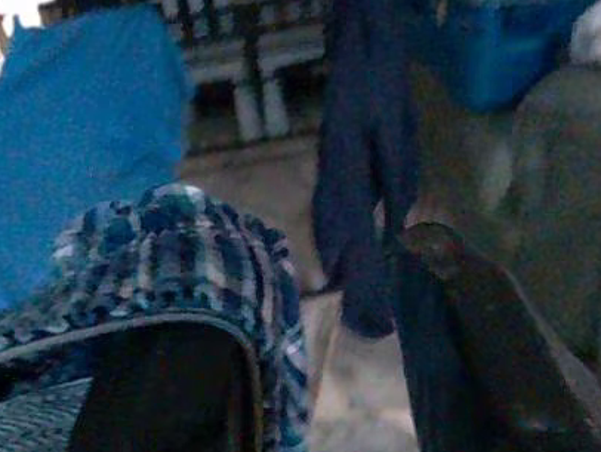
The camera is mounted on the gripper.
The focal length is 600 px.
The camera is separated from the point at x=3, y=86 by 24.0 in.
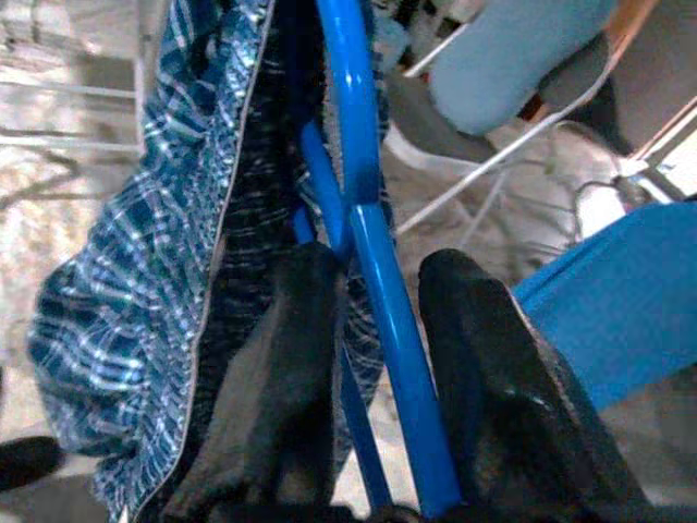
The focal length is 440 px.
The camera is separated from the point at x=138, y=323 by 8.1 in.
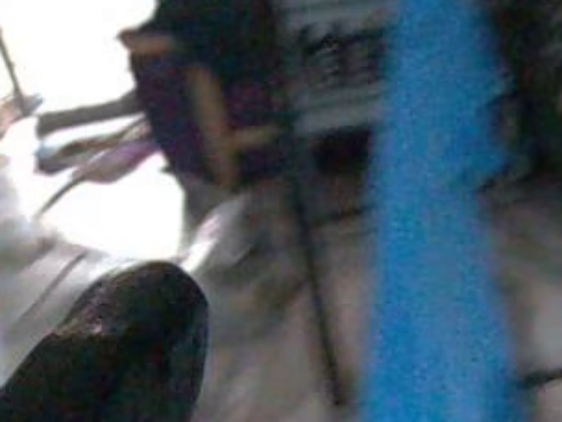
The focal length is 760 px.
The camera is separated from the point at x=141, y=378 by 3.0 in.
